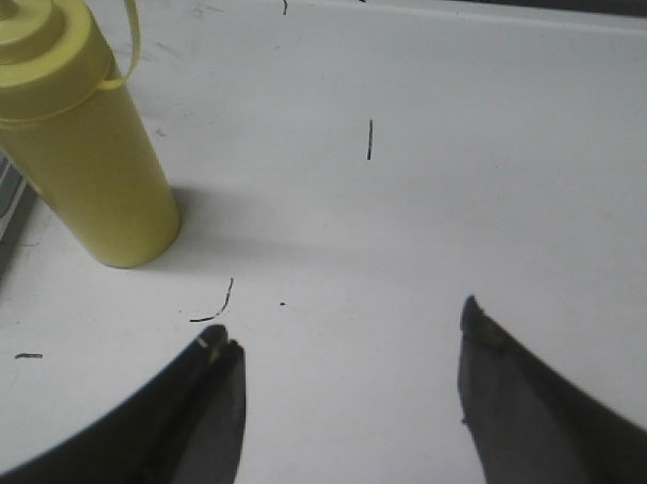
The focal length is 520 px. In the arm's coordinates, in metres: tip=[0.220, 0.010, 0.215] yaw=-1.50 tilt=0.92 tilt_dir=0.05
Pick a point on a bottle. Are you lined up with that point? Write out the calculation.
Bottle: at (75, 138)
Where the gripper would land, going straight down: (341, 472)
Error right in the picture ≈ -0.114 m
Error up in the picture ≈ 0.115 m
Picture right, in the arm's axes = (cos(yaw), sin(yaw)) = (cos(-1.50), sin(-1.50)) = (0.071, -0.997)
Picture up, in the arm's axes = (-sin(yaw), cos(yaw)) = (0.997, 0.071)
Move = error right · picture right + error up · picture up = -0.114 · (0.071, -0.997) + 0.115 · (0.997, 0.071) = (0.107, 0.122) m
New position = tip + move = (0.220, 0.010) + (0.107, 0.122) = (0.327, 0.132) m
Distance to move = √(0.107² + 0.122²) = 0.162 m
Lined up (within 0.02 m)? 0.162 ≥ 0.02, so no
